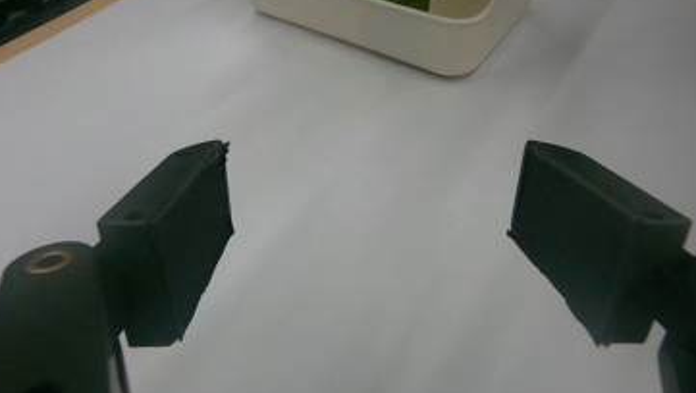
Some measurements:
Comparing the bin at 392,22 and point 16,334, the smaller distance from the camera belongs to point 16,334.
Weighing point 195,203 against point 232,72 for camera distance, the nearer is point 195,203.
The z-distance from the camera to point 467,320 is 19.2 centimeters.
